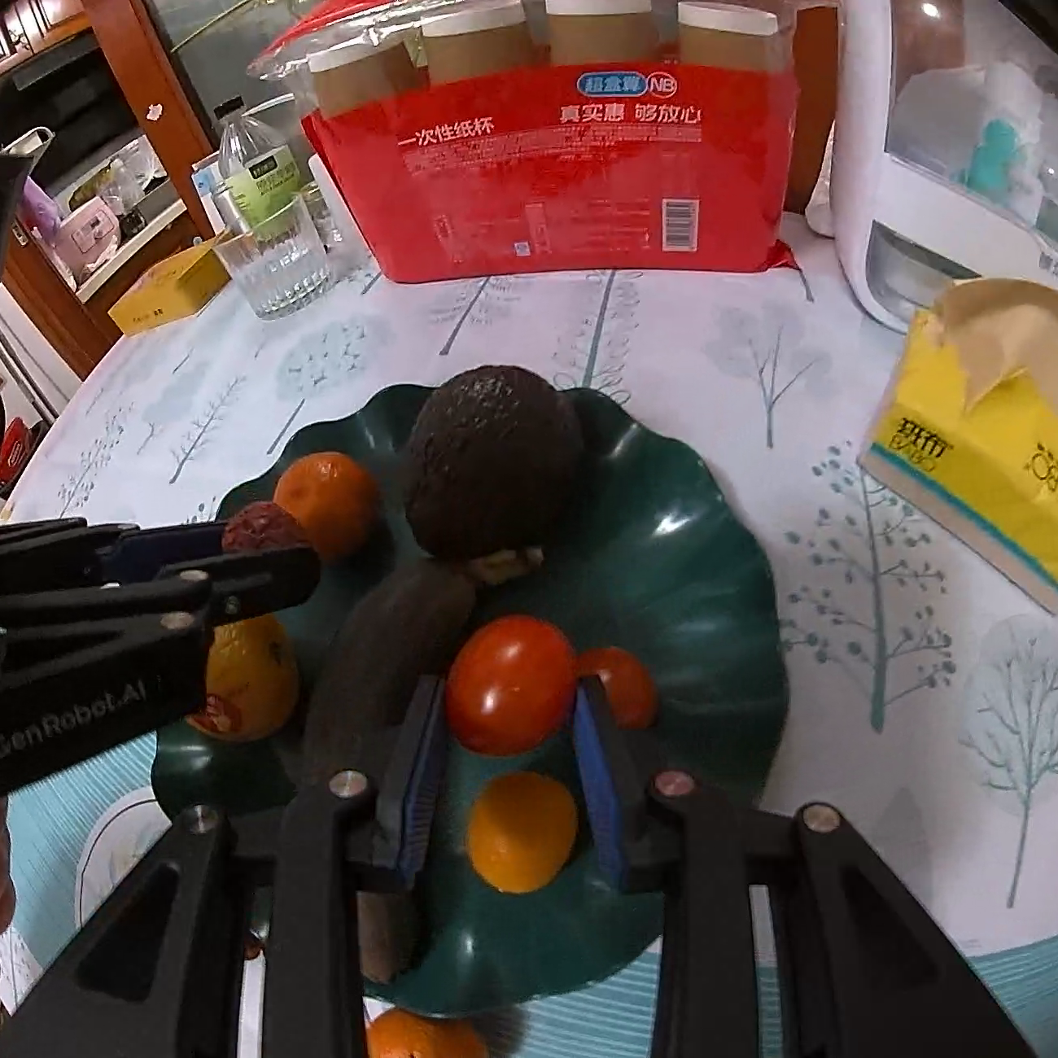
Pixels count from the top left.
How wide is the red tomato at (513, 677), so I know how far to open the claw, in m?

0.030

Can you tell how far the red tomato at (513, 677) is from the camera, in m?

0.110

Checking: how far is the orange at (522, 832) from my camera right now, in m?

0.118

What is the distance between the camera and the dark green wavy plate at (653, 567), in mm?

169

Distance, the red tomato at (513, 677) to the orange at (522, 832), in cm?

4.7

